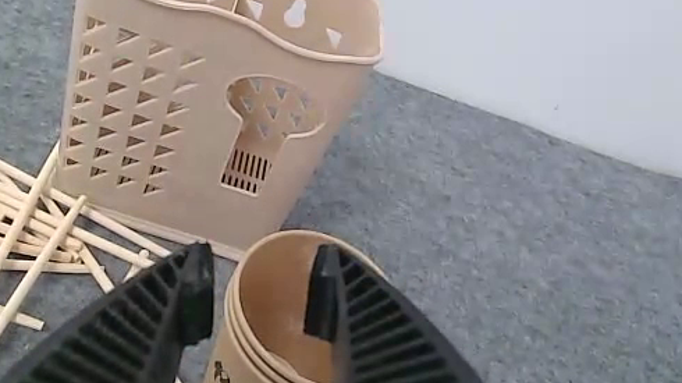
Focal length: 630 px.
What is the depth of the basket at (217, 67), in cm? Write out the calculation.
Physical span ≈ 13.5 cm
Opposite edges: (72, 42), (329, 141)
Apparent span = √((329 − 72)² + (141 − 42)²) = 275 px
Depth = focal length × physical span ÷ apparent span = 630 × 13.5 ÷ 275 = 30.9 cm
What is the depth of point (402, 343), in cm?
10.1
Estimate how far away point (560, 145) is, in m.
0.623
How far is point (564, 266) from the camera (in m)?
0.485
